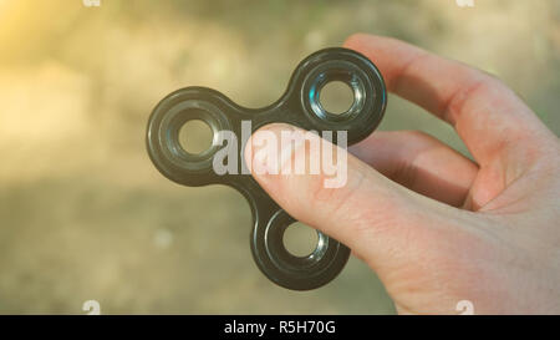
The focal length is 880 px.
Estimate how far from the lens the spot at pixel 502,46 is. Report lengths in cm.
About 28.1 cm

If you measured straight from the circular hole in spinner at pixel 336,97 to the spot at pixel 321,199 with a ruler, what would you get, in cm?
About 9.8 cm

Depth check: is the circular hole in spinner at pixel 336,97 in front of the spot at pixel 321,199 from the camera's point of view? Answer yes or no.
No

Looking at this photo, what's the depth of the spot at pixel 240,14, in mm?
About 274 mm

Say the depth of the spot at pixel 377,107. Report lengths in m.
About 0.199 m

